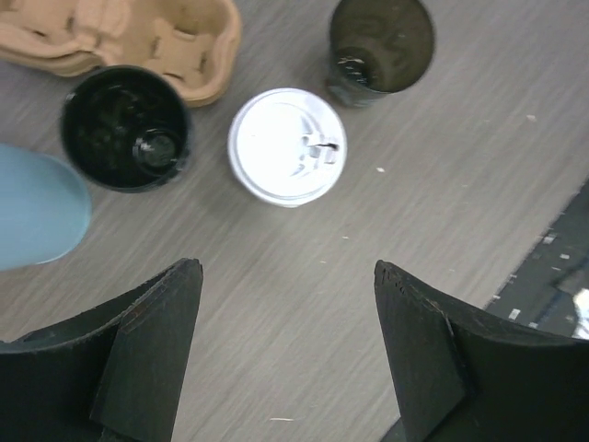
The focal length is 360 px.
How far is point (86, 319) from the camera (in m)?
0.085
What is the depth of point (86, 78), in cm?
24.6
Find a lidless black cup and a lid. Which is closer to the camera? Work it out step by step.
Lidless black cup: at (127, 133), depth ≈ 32.3 cm
Lid: at (287, 135), depth ≈ 27.2 cm
Compare the depths: 27.2 < 32.3
Answer: lid
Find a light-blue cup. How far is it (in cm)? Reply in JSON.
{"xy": [46, 203], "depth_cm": 27.7}
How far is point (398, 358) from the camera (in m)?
0.117
